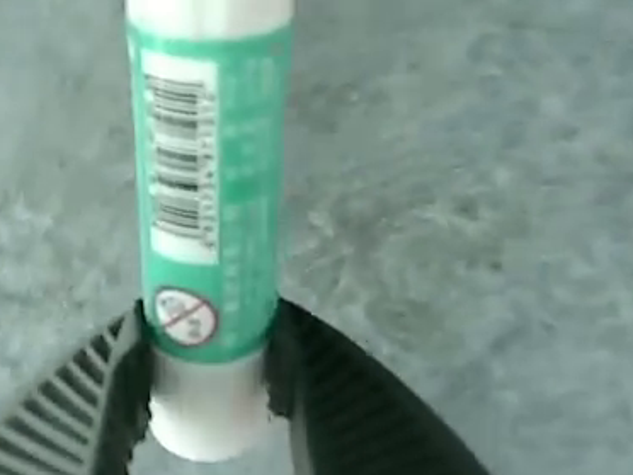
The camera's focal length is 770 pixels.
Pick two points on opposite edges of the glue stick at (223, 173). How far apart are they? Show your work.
True size ≈ 2.2 cm
Edges: (136, 173), (281, 173)
Size in pixels = 281 - 136 = 145 px
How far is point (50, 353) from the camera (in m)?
0.277
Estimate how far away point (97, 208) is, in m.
0.275
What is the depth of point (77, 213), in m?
0.276
